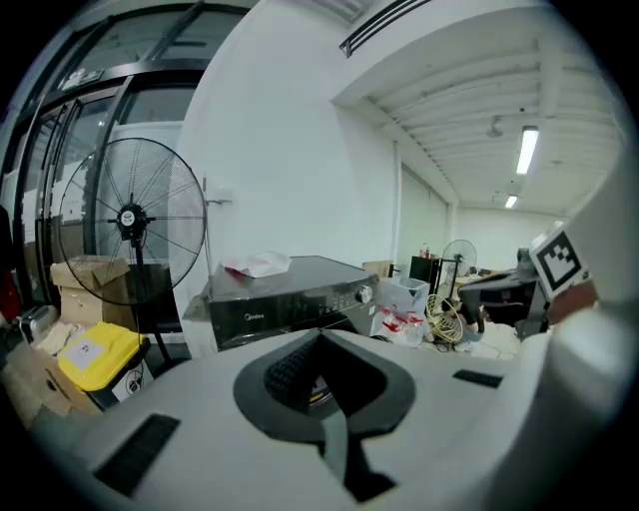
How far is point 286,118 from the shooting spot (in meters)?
0.970

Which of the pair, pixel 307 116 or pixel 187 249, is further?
pixel 307 116

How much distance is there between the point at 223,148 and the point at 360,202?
52.50 inches

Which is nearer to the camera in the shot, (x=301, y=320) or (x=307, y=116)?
(x=301, y=320)

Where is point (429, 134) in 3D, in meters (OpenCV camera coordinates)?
(1.684, -1.838, 1.597)

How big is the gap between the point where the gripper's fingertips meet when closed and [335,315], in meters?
0.398

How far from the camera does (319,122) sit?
1122 mm

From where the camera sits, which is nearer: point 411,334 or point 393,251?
point 411,334

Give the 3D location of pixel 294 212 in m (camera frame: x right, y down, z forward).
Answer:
(-0.194, -0.343, 1.159)

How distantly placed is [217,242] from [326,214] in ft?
2.992

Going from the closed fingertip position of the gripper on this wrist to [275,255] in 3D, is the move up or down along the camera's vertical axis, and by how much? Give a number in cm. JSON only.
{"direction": "up", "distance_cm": 5.1}

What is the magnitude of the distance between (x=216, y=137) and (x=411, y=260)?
286.0 centimetres

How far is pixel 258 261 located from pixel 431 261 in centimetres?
248.3

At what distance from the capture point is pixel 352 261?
1.591m

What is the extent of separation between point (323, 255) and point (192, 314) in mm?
1097

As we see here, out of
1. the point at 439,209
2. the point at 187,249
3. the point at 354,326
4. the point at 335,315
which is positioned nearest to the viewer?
the point at 335,315

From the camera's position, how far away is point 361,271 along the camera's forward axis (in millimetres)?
624

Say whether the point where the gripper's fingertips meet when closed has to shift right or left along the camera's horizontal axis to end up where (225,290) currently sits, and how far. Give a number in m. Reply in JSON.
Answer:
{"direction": "left", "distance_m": 0.255}

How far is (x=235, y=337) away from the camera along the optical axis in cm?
32.6

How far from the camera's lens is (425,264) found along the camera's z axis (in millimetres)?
2081

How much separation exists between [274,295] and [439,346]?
2297mm

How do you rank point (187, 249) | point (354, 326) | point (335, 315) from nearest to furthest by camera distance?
point (335, 315), point (354, 326), point (187, 249)

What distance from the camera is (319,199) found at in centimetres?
126.4

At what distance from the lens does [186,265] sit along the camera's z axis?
792 millimetres

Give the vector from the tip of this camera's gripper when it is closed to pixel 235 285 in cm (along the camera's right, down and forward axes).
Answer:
(-24.7, 3.5, 28.6)

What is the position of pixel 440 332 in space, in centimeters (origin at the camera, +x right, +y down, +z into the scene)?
(117.8, 75.0, 112.2)

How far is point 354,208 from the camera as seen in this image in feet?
4.911
